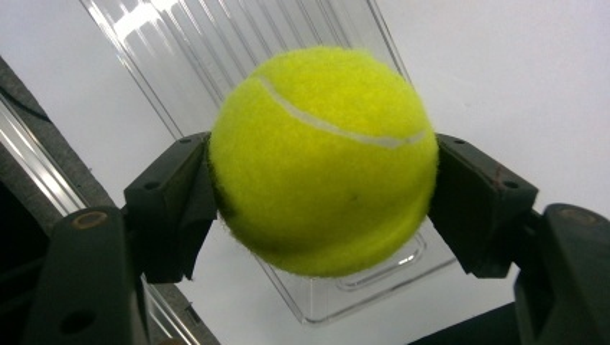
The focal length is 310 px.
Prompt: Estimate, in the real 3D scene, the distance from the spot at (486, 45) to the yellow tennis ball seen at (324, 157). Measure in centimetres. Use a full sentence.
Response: The distance of the spot at (486, 45) from the yellow tennis ball seen at (324, 157) is about 17.9 cm.

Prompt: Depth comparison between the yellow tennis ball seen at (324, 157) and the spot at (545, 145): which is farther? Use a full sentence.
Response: Ranking the yellow tennis ball seen at (324, 157) and the spot at (545, 145) by depth, the farther comes out as the spot at (545, 145).

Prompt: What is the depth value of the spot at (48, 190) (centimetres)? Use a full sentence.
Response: Relative to the camera, the spot at (48, 190) sits at a depth of 21.6 cm.

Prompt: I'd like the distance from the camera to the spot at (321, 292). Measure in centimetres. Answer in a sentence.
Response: The camera's distance to the spot at (321, 292) comes out to 24.3 cm.

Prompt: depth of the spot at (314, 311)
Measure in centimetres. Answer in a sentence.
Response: The camera's distance to the spot at (314, 311) comes out to 24.8 cm.

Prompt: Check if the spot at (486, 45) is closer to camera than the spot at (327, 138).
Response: no

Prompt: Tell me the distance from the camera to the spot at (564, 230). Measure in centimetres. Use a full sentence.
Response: The image puts the spot at (564, 230) at a depth of 6.6 cm.

